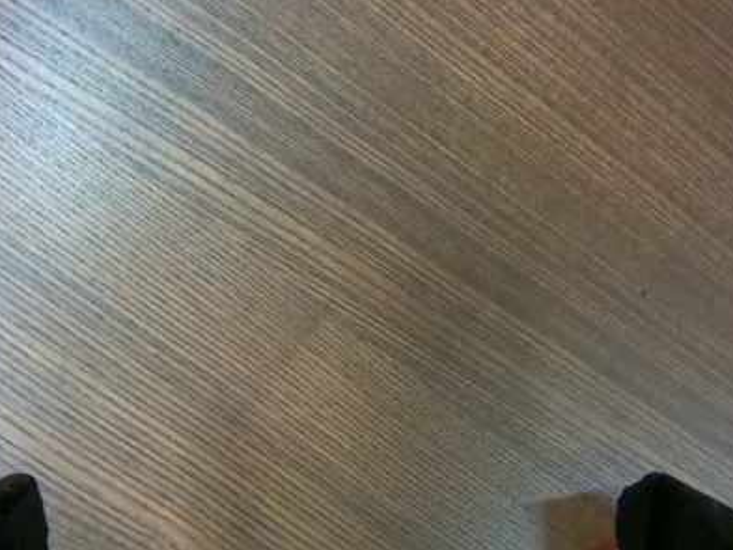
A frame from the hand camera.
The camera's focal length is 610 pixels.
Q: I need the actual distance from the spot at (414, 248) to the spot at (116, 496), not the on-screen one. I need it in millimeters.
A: Roughly 129 mm.
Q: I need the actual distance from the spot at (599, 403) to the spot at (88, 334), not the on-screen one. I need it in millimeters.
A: Roughly 180 mm.
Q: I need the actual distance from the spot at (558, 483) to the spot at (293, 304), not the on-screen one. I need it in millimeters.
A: Roughly 118 mm.
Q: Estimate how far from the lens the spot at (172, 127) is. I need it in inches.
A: Roughly 7.6 in.
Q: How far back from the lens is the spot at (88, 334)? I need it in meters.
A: Roughly 0.191 m.
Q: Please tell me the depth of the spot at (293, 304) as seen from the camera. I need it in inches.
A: Roughly 8.0 in.
